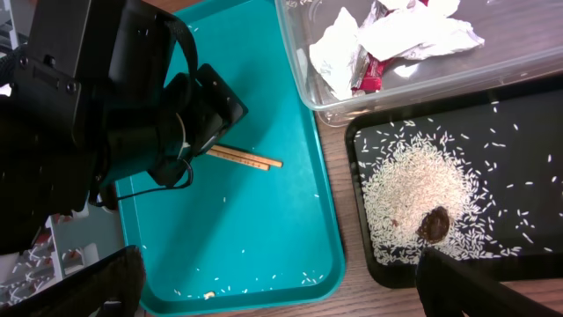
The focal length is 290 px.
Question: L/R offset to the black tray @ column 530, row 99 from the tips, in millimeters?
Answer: right: 266 millimeters

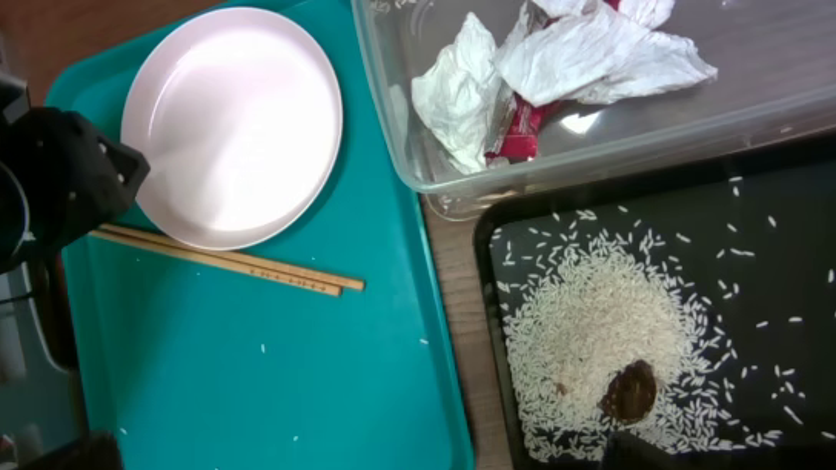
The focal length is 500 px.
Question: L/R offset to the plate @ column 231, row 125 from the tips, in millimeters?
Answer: left: 104 millimeters

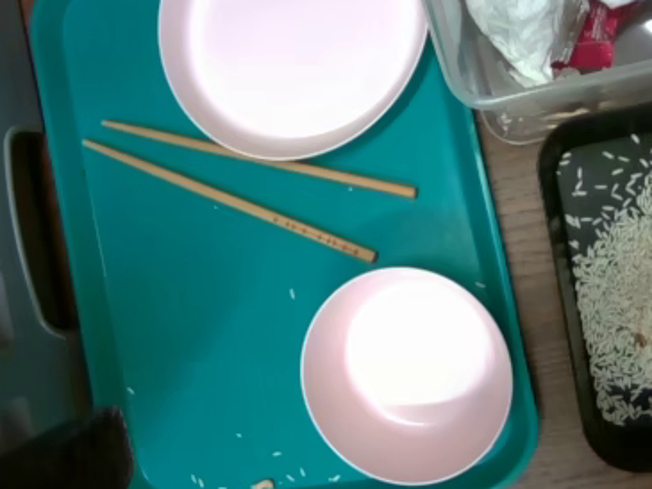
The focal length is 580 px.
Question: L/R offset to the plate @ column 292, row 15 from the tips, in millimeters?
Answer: left: 76 millimeters

